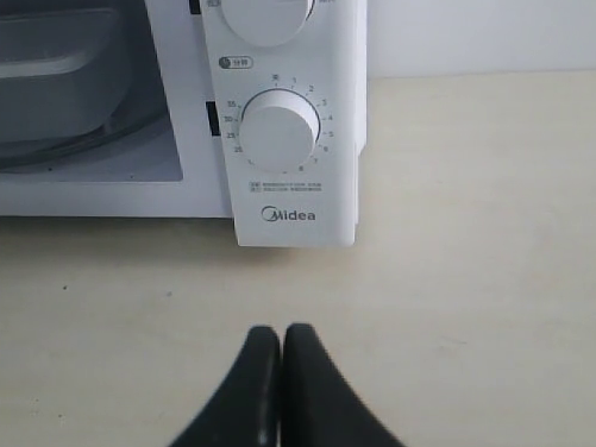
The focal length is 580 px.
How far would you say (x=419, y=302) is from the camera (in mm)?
374

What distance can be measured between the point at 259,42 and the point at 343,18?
1.75 inches

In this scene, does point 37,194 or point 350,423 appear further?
point 37,194

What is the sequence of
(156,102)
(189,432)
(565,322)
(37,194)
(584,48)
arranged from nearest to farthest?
1. (189,432)
2. (565,322)
3. (37,194)
4. (156,102)
5. (584,48)

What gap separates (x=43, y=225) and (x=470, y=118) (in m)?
0.40

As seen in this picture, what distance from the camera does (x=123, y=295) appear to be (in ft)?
1.30

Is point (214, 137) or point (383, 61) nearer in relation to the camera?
point (214, 137)

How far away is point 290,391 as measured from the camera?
0.09m

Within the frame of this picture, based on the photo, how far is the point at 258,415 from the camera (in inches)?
3.25

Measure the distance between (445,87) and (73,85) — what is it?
1.267 feet

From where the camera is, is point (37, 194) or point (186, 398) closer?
point (186, 398)

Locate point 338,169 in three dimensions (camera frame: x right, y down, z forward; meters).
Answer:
(0.024, -0.033, 0.353)

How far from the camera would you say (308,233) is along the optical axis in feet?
1.27

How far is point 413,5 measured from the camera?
0.61 meters

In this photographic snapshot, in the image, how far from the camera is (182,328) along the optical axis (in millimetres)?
369

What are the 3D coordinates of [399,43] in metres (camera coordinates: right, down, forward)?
(0.110, -0.197, 0.640)

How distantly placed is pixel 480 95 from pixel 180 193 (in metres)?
0.35

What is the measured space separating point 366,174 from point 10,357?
302mm

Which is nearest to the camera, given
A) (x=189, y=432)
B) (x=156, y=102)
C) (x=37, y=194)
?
(x=189, y=432)

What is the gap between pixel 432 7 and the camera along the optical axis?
614mm

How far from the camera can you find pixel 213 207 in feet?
1.38

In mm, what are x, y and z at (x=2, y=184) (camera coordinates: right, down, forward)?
(-218, -29, 430)
